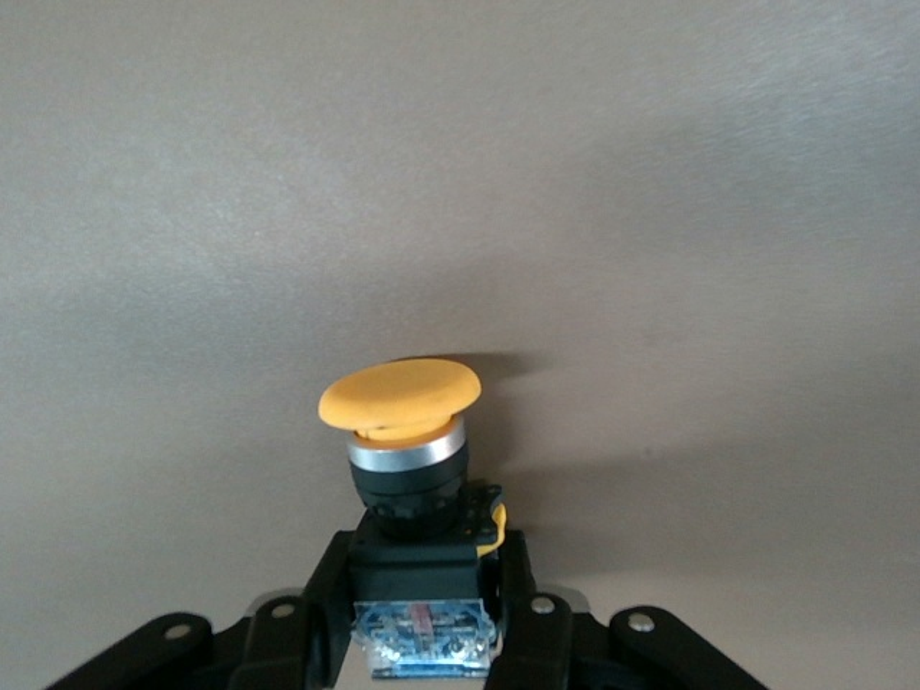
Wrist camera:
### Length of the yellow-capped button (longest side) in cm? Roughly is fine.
4 cm

